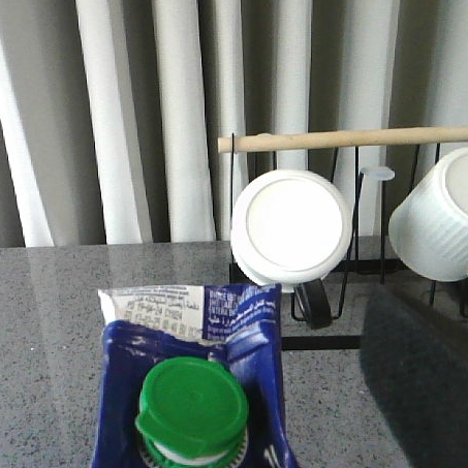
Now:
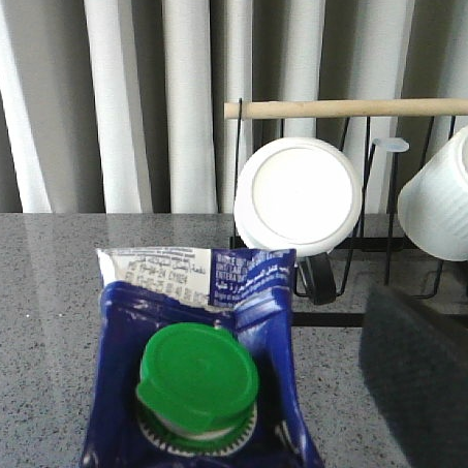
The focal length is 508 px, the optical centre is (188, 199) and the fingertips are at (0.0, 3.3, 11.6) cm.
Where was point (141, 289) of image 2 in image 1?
[139, 327]
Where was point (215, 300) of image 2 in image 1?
[208, 333]
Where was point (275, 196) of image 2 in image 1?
[268, 226]
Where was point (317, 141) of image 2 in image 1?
[307, 172]
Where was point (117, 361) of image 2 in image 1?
[118, 394]
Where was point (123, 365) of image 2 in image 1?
[124, 398]
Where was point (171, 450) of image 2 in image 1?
out of view
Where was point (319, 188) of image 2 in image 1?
[310, 217]
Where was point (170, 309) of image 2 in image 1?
[167, 344]
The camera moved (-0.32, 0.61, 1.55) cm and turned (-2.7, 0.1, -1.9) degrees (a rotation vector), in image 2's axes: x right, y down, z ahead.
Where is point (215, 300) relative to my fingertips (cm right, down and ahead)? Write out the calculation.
Match in image 1: (208, 333)
Lens distortion: small
Without the rotation = (208, 333) rotated by (2.7, -0.1, 1.9) degrees = (203, 308)
Parallax in x = 203 - 215 = -12 px
Pixels from centre = 203 - 188 = 15 px
Depth = (focal length · move right - pixels from centre · move ahead) / parallax = (508 · (-0.32) - 15 · 1.55) / (-12) = (-162.56 - 23.25) / (-12) = -185.81 / (-12) = 15.5 cm
Right of the camera = (x - centre x) · depth / focal length = (215 - 188) · 15.5 / 508 = 0.8 cm
Down from the camera = (y - centre y) · depth / focal length = (300 - 199) · 15.5 / 508 = 3.1 cm
Offset = (right, down, depth) - fingertips = (0.8, 3.1, 15.5) - (0.0, 3.3, 11.6) = (0.8, -0.2, 3.9) cm
Would the fingertips close on that exact spot? no
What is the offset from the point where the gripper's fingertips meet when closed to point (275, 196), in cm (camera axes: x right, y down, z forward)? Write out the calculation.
Match in image 1: (268, 226)
Lens distortion: small
Without the rotation = (268, 226) rotated by (2.7, -0.1, 1.9) degrees = (266, 205)
Parallax in x = 266 - 275 = -9 px, too small to triangulate
Estimated depth ≈ 35.2 cm
Right of the camera = (x - centre x) · depth / focal length = (275 - 188) · 35.2 / 508 = 6.0 cm
Down from the camera = (y - centre y) · depth / focal length = (196 - 199) · 35.2 / 508 = -0.2 cm
Offset = (right, down, depth) - fingertips = (6.0, -0.2, 35.2) - (0.0, 3.3, 11.6) = (6.0, -3.5, 23.6) cm
Would the fingertips close on that exact spot? no
